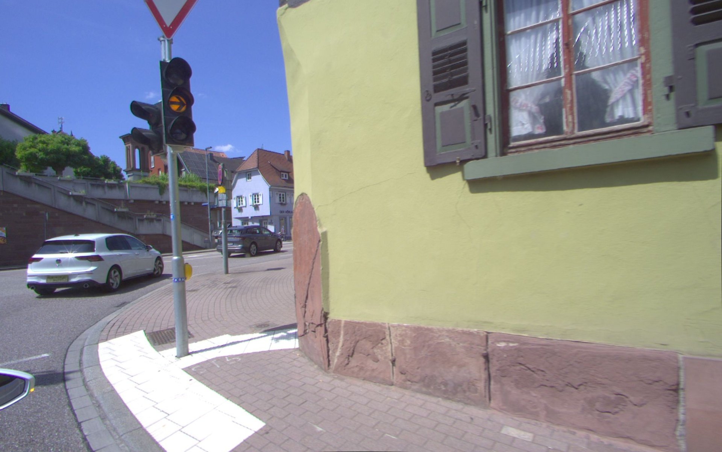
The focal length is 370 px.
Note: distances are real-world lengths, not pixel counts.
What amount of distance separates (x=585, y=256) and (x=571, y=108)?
3.28ft

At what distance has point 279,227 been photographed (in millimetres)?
41289

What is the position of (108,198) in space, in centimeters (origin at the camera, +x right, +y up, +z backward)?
(-1878, 244, -2741)

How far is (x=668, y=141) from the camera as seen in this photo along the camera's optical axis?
6.98ft

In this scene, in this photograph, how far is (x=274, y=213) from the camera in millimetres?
40617

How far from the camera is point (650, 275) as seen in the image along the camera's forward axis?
2248 millimetres

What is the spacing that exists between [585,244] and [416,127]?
148 centimetres

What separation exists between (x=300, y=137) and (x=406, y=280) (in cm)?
185

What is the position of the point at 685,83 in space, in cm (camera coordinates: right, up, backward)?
(181, 81, -207)

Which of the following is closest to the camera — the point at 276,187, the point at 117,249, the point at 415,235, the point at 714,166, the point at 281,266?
the point at 714,166

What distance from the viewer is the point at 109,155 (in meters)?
38.2

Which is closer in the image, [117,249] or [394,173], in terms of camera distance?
[394,173]

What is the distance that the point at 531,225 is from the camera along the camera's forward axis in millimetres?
2604

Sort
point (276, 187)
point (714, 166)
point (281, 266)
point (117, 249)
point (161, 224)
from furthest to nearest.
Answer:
point (276, 187) → point (161, 224) → point (281, 266) → point (117, 249) → point (714, 166)

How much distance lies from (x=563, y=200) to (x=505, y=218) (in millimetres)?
384

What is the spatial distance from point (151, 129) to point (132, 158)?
34.5 meters

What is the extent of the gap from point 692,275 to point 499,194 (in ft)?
3.85

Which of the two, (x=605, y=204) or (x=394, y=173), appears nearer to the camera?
(x=605, y=204)

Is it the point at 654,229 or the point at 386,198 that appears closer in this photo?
the point at 654,229

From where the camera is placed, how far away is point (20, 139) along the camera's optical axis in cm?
3282

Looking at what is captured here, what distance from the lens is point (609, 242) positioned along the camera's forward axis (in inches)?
92.6

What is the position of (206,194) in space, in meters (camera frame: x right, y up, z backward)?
(-14.20, 3.34, -33.83)

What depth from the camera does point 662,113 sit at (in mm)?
2205
